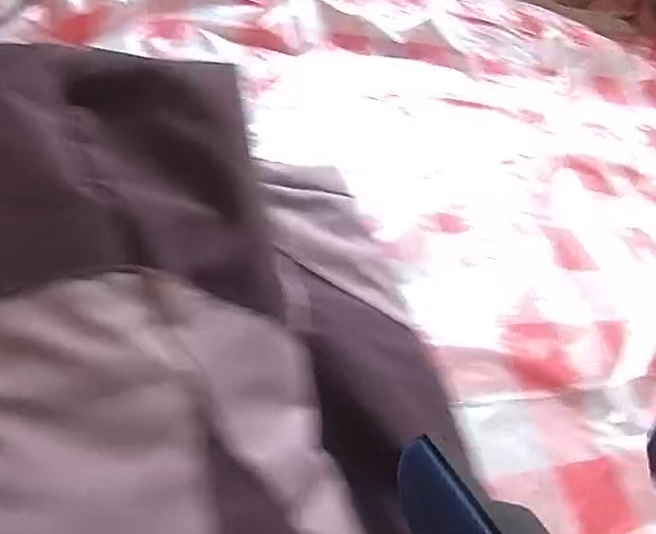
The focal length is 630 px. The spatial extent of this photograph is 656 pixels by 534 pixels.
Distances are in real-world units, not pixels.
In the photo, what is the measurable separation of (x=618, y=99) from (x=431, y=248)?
1.941ft

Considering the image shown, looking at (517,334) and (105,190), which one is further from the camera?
(517,334)

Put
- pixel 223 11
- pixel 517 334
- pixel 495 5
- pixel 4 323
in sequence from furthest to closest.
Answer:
pixel 495 5 > pixel 223 11 > pixel 517 334 > pixel 4 323

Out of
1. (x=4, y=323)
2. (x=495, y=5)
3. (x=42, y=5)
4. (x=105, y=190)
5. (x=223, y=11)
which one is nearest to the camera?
(x=4, y=323)

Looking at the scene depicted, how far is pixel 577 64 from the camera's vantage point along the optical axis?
2.948 ft

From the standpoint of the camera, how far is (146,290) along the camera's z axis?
0.16 m

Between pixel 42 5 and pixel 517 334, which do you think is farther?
pixel 42 5

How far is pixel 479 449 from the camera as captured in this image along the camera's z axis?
14.14 inches

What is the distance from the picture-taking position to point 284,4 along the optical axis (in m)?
0.74

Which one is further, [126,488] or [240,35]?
[240,35]

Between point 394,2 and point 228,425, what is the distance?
0.79m

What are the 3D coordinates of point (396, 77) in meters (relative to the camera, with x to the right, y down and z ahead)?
(0.088, -0.215, 0.708)

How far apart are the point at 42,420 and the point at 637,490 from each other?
38.6 centimetres

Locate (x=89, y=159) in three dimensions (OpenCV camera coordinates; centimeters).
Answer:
(-7.1, -3.3, 17.9)

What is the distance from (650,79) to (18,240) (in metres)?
1.06

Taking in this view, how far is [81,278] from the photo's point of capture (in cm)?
14.9

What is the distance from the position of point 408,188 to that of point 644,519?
32.4cm

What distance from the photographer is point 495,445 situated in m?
0.36

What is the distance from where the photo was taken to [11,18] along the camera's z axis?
1.874 ft

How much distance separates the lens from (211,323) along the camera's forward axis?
6.51 inches

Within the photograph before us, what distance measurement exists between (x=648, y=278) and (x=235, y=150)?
48.4 centimetres

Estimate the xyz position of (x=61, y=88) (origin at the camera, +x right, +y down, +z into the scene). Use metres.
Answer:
(-0.089, -0.063, 0.197)

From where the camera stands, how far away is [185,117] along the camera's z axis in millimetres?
206
